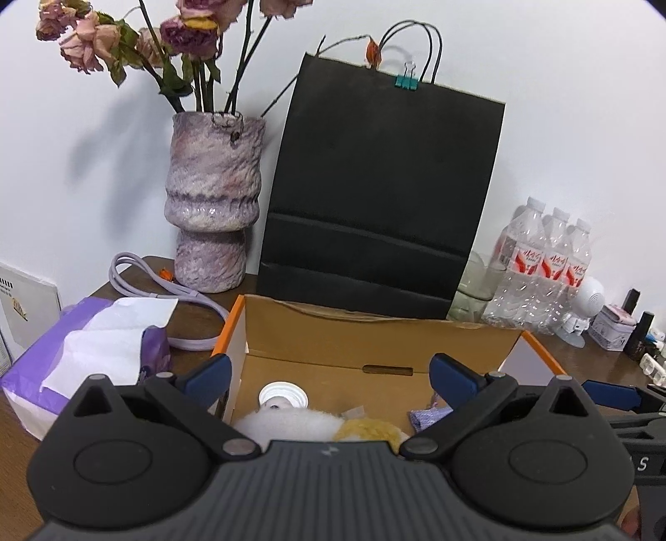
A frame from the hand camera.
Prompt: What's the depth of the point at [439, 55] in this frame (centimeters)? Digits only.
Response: 33.4

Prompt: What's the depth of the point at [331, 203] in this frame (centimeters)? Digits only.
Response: 35.8

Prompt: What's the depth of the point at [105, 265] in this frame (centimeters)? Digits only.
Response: 52.6

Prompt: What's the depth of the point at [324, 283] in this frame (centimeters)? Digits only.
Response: 39.2

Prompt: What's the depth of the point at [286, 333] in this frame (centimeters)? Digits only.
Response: 30.3

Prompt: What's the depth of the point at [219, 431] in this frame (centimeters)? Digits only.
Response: 6.4

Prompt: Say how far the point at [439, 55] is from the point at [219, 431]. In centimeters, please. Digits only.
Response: 47.9

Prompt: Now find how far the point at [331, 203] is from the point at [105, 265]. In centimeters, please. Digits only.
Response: 50.6

